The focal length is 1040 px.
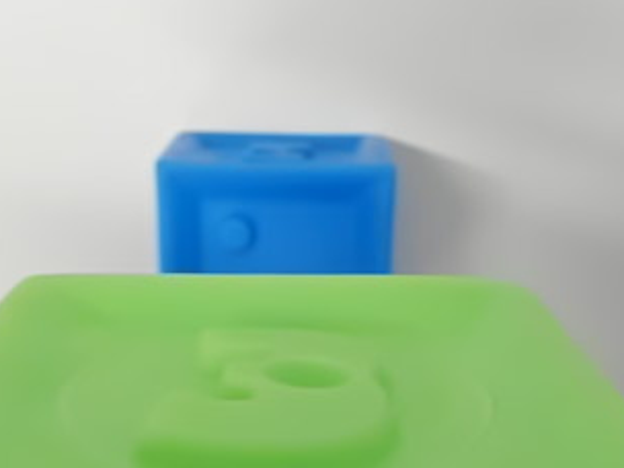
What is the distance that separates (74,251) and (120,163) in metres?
0.028

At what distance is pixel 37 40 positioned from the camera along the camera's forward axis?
27.2cm

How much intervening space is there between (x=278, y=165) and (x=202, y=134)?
0.156ft

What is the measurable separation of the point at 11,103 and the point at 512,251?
5.46 inches

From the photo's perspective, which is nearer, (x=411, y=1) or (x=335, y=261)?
(x=335, y=261)

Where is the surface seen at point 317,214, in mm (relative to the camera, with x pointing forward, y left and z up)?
(233, -1, 4)

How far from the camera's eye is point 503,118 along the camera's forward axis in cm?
27.7

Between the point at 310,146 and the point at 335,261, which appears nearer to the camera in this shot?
the point at 335,261

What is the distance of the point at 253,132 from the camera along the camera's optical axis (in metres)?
0.277

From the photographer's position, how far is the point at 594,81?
10.82 inches

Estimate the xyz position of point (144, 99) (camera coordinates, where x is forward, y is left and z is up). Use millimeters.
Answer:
(276, 44, 35)

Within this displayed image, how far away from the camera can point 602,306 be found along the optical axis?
287 millimetres

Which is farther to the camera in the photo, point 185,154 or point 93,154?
point 93,154

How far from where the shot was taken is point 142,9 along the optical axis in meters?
0.271

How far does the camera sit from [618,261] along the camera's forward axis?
284 millimetres

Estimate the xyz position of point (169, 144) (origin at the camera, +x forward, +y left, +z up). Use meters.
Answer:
(0.278, 0.038, 0.024)

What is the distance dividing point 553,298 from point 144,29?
131 millimetres

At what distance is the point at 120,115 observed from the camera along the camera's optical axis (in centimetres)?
27.6

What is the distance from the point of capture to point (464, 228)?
28.3 centimetres

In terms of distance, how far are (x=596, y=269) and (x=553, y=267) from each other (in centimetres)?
1.2

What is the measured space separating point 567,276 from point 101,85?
13.5cm
